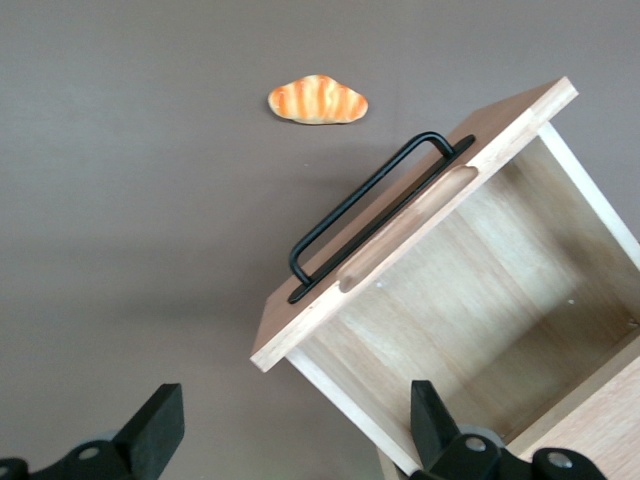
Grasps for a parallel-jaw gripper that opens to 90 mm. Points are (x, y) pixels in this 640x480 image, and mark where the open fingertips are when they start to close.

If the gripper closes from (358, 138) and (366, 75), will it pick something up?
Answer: No

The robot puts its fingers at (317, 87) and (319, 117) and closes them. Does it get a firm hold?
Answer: No

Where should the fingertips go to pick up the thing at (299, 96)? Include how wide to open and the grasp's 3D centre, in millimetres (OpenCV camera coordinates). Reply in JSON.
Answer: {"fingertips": [[317, 71], [319, 132]], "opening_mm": 83, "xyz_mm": [-6, -202, 545]}

